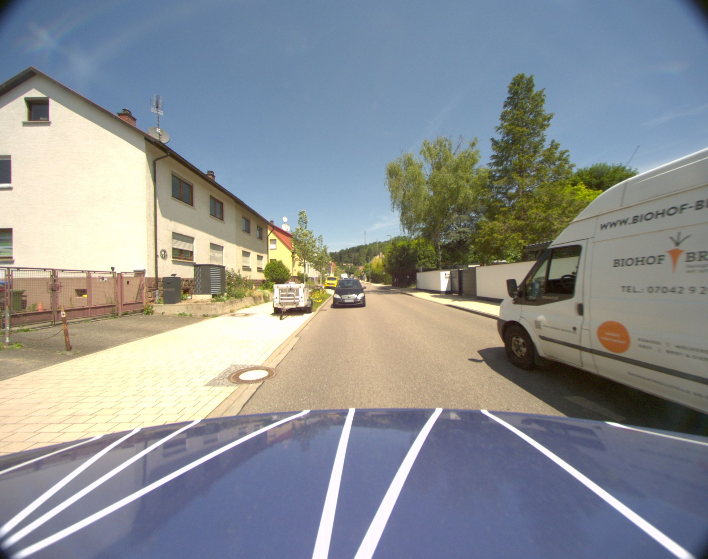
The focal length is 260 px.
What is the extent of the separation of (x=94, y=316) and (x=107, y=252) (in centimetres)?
338

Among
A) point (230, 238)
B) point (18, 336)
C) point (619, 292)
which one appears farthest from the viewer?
point (230, 238)

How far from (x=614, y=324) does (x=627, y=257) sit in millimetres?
848

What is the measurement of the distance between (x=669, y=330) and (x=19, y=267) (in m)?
18.1

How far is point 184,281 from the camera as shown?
12.8 metres

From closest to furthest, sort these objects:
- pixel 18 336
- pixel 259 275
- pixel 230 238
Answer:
pixel 18 336 < pixel 230 238 < pixel 259 275

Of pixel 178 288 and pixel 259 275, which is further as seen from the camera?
pixel 259 275

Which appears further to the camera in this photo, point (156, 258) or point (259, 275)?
point (259, 275)

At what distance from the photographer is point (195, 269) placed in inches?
545

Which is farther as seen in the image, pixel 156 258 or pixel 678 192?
pixel 156 258

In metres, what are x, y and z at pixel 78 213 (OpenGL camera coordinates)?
(-11.13, 2.67, -10.36)

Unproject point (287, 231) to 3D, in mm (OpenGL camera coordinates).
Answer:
(-9690, 7002, -37470)

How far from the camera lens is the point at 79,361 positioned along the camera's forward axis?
5.37 m

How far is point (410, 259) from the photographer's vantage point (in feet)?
101

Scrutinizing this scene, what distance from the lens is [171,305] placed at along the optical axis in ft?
34.4

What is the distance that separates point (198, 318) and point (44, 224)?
726 cm

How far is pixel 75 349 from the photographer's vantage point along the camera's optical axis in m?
6.02

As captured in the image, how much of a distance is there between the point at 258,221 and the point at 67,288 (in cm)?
1455

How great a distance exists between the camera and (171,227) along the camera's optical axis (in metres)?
12.0

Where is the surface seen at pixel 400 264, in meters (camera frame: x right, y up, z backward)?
(5.79, 1.80, -31.58)

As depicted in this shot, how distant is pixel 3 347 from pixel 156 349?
3.08 metres

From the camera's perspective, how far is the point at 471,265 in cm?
2697

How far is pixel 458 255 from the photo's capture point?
101 feet
